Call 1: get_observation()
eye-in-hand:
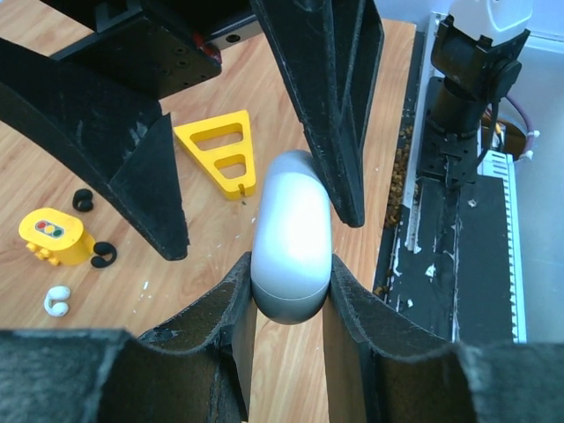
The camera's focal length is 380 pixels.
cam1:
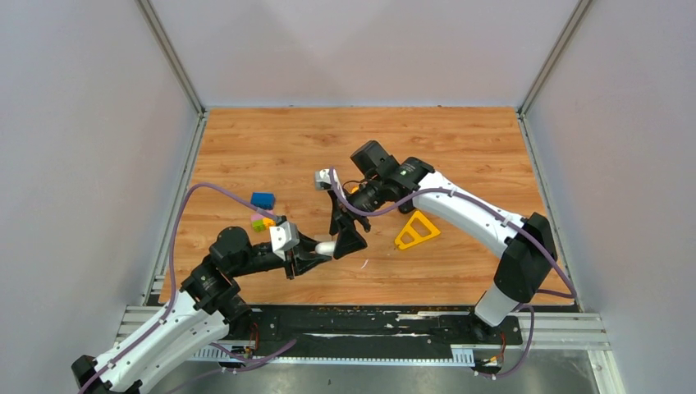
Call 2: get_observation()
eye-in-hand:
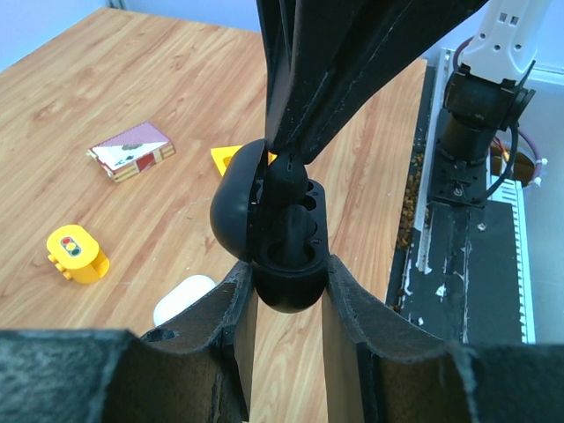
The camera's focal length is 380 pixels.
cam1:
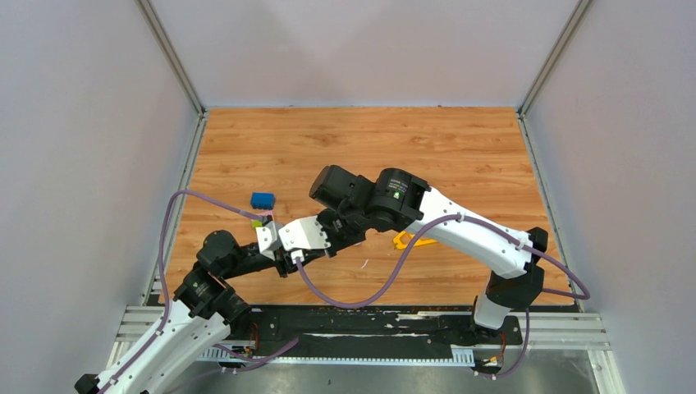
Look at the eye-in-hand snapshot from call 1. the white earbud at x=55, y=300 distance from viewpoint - 35.4 cm
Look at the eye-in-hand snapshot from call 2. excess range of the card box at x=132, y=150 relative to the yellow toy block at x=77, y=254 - 11.8 cm
